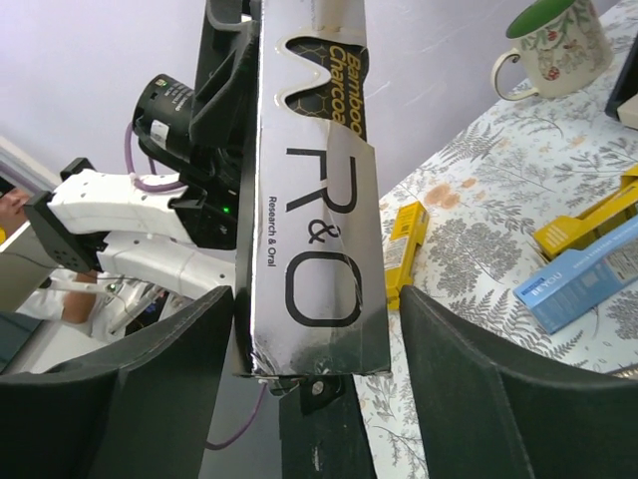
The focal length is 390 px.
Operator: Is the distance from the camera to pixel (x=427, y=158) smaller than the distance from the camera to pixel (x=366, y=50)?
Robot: No
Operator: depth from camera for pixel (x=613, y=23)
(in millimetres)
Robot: Somewhere near 598 mm.
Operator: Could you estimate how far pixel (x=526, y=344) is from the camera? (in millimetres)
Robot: Maybe 362 mm.
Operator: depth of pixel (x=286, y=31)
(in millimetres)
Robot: That's 149 mm.
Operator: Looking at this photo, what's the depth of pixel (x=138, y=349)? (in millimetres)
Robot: It's about 85 mm away.
